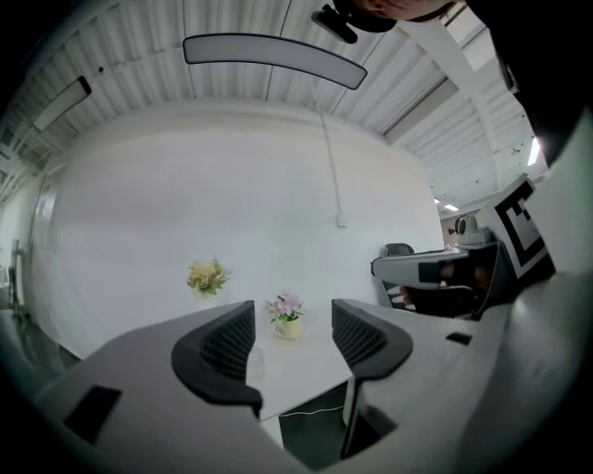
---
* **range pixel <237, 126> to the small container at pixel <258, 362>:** 1459mm
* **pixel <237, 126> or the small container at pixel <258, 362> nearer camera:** The small container at pixel <258, 362>
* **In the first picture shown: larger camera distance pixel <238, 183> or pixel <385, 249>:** Pixel <385, 249>
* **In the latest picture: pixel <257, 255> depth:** 768mm
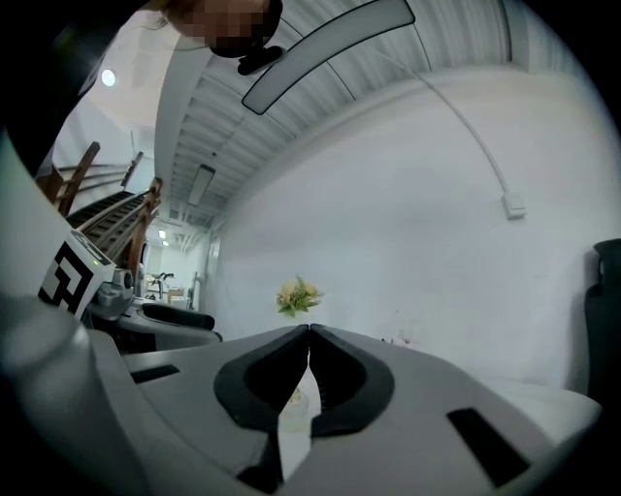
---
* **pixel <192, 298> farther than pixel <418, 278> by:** 2283mm
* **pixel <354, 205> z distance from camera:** 730mm
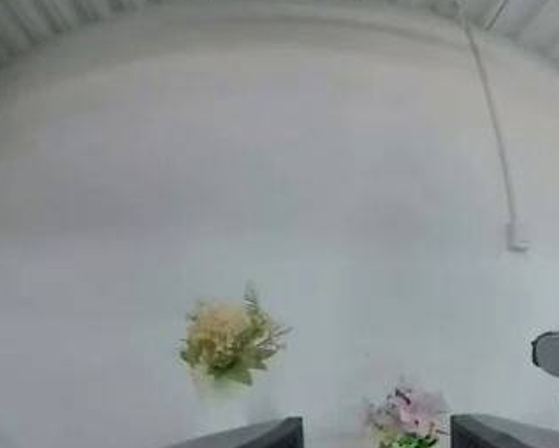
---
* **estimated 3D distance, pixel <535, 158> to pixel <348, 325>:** 982mm
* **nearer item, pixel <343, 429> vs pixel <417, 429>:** Pixel <417, 429>
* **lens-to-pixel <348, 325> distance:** 618mm
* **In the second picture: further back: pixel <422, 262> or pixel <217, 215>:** Pixel <217, 215>
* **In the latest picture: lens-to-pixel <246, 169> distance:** 824mm
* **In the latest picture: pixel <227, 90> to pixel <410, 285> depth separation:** 329mm
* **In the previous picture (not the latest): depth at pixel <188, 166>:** 1555mm
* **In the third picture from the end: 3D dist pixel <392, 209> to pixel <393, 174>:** 495mm
